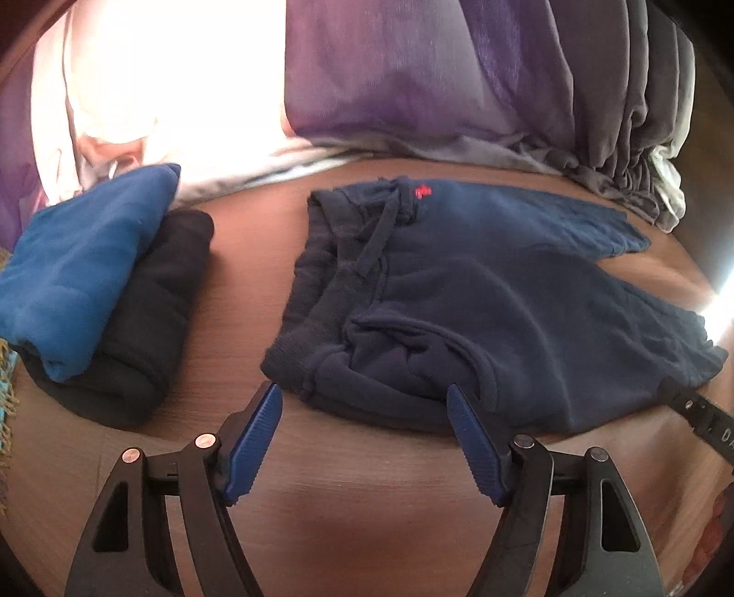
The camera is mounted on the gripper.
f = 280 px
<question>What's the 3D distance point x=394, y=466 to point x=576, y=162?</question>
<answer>Roughly 23.1 inches</answer>
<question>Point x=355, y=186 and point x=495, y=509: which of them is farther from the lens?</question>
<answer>Point x=355, y=186</answer>
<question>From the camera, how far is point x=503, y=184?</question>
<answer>Roughly 14.0 inches</answer>
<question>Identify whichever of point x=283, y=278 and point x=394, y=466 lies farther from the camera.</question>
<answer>Point x=283, y=278</answer>
